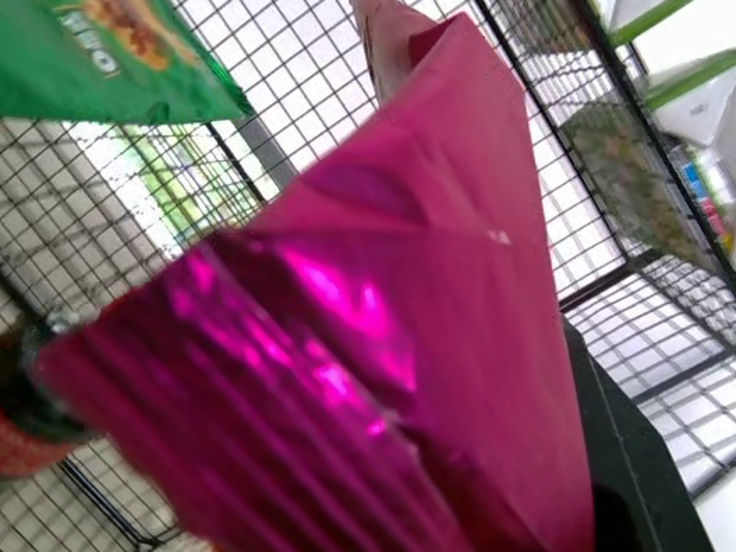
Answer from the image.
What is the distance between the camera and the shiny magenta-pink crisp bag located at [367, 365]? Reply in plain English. It's 0.050 metres away.
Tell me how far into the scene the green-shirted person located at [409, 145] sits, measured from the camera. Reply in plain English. I can't answer that: there isn't a green-shirted person in the photo.
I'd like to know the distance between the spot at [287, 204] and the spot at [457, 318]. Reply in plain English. Looks like 0.021 metres.
